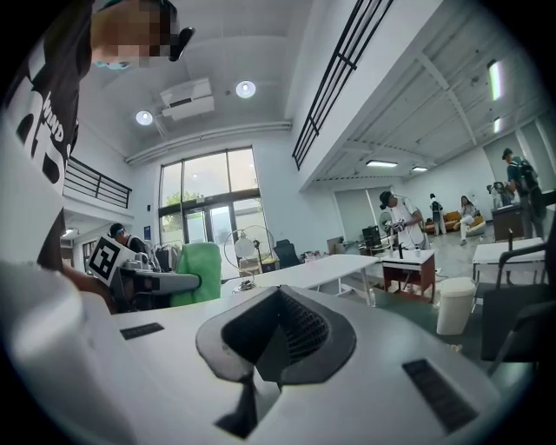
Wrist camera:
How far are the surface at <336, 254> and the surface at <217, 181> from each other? 4.43 meters
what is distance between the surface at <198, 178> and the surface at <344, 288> 4.92 meters
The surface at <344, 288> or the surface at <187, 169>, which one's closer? the surface at <344, 288>
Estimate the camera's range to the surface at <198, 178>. 3.98 meters
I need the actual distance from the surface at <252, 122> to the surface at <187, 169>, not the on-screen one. 2.79 meters
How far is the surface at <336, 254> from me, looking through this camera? 3.69 meters
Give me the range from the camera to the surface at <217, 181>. 4.05 meters
